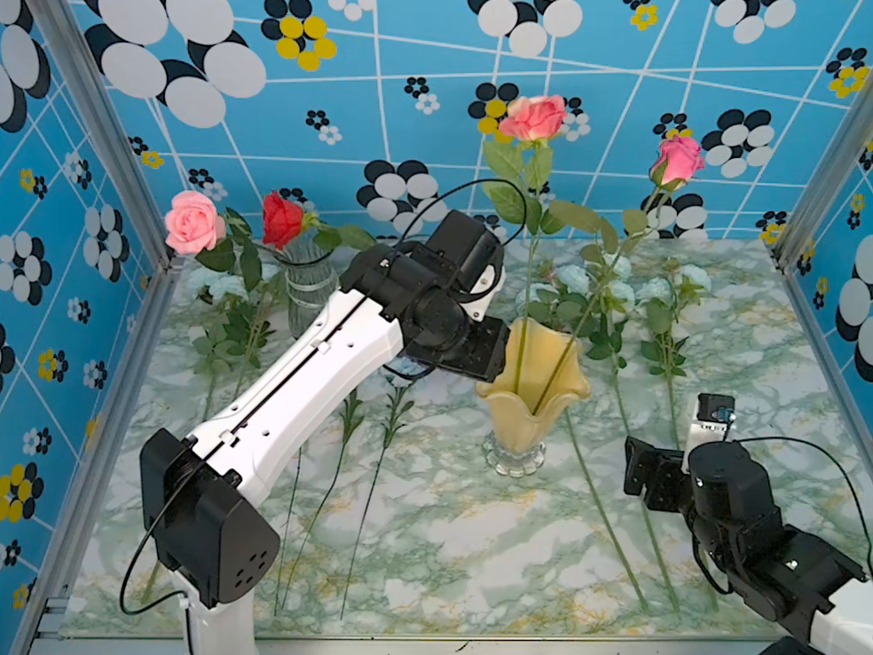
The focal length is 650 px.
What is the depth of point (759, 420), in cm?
100.4
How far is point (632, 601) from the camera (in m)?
0.839
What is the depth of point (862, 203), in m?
1.060
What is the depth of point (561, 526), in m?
0.902
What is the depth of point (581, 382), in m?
0.788
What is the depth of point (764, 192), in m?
1.169
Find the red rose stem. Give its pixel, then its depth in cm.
(286, 222), 85.2 cm
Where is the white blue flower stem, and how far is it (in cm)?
(570, 418), 100.1 cm
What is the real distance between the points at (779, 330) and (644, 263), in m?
0.253
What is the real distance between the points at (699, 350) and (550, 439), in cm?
31.1
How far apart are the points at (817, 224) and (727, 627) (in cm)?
72.9
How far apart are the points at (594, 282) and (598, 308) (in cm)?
5.6
